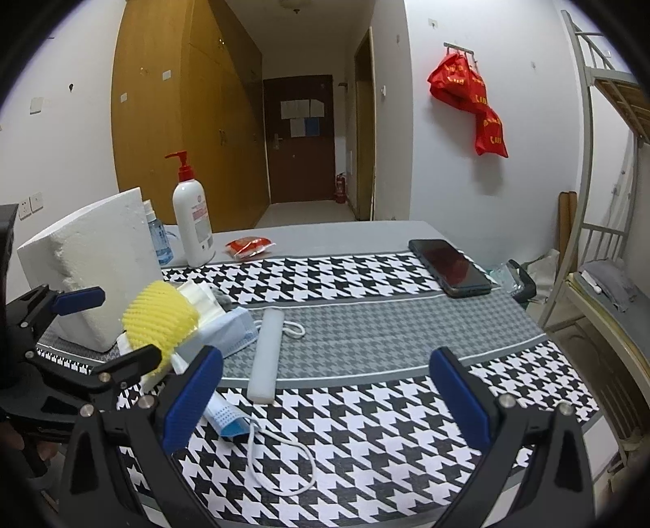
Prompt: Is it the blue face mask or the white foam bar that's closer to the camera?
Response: the blue face mask

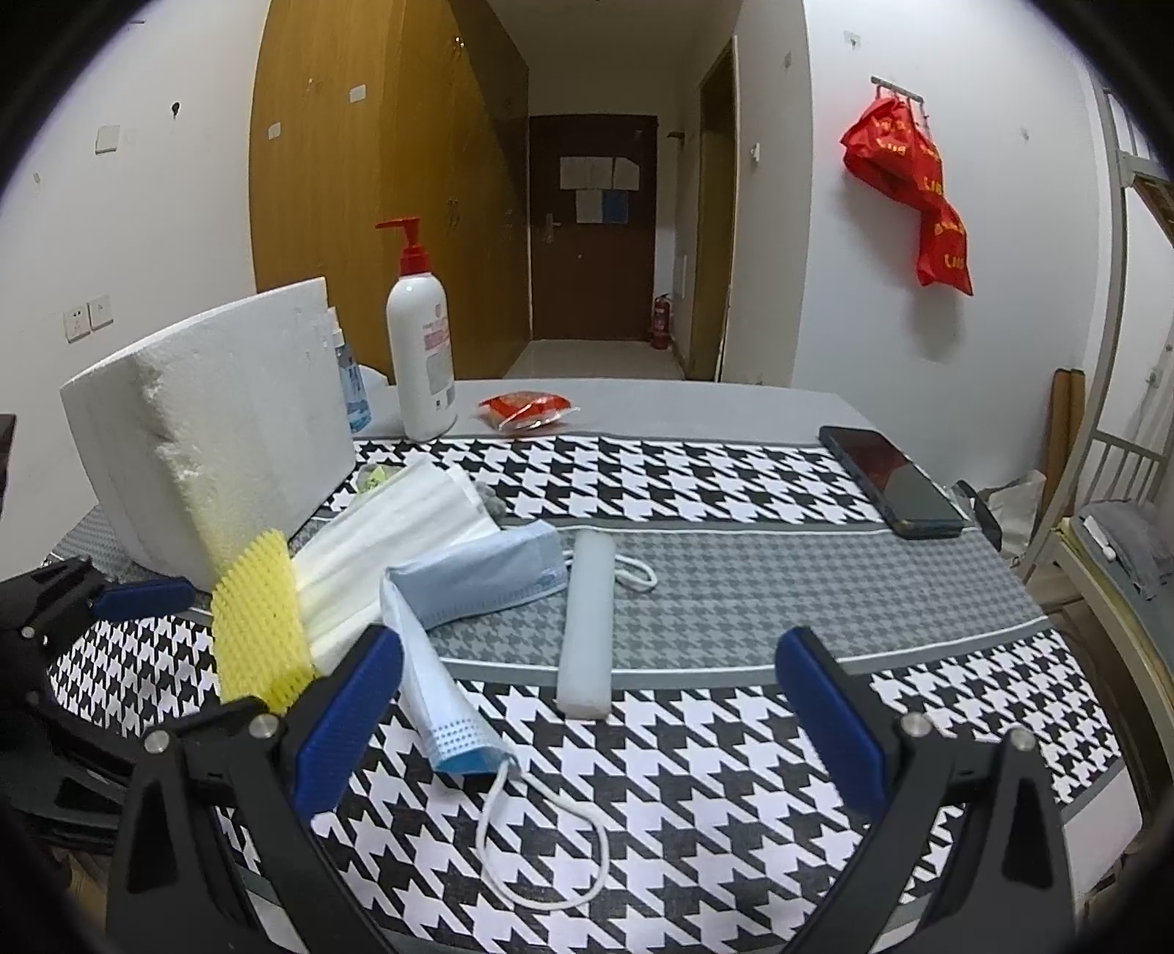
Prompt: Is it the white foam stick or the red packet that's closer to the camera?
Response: the white foam stick

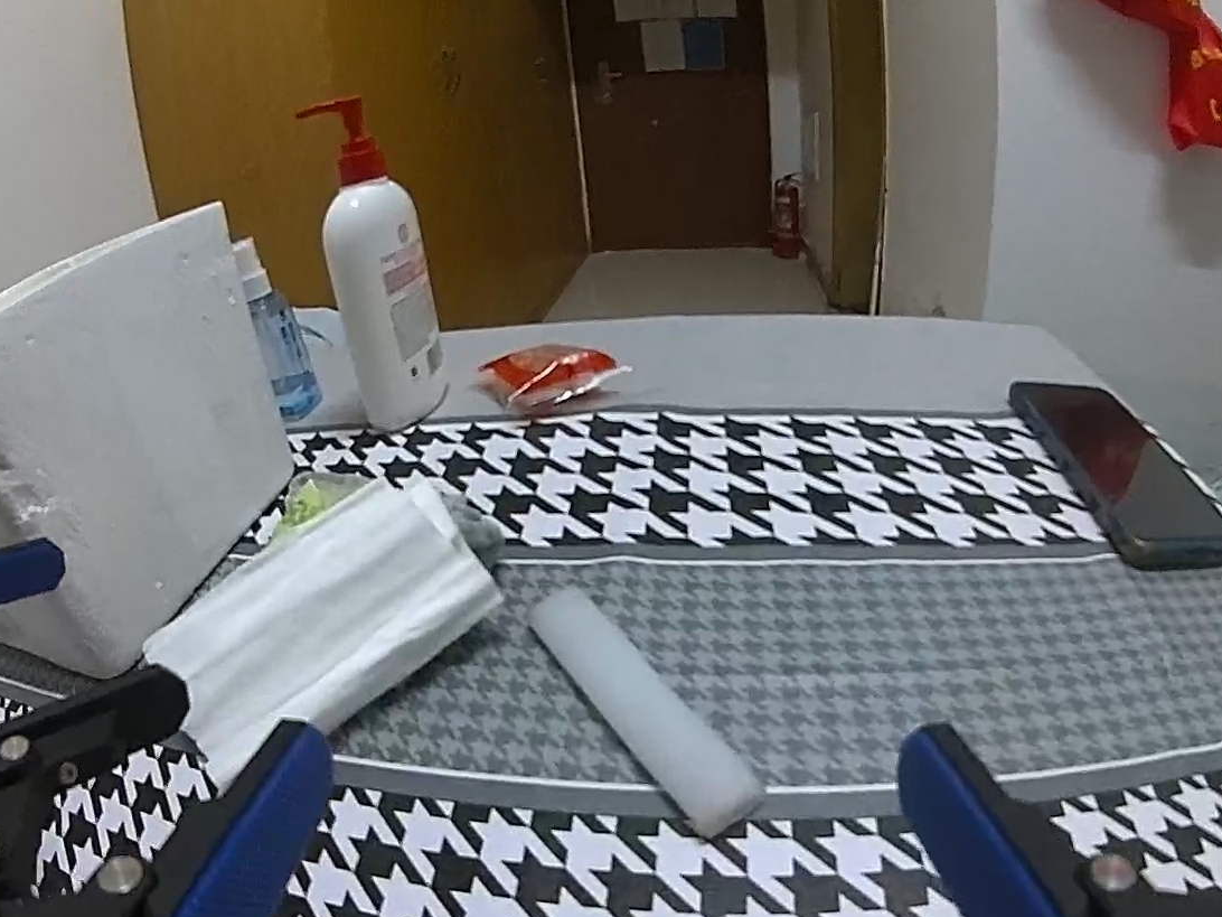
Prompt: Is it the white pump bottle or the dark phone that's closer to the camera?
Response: the dark phone

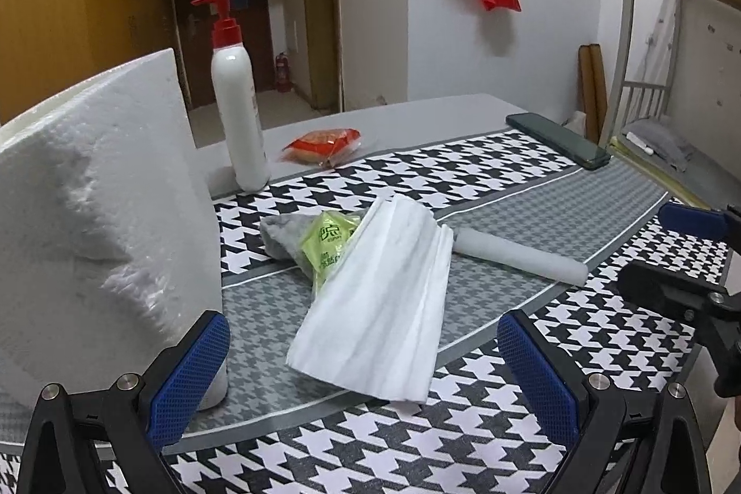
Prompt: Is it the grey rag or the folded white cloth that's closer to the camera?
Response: the folded white cloth

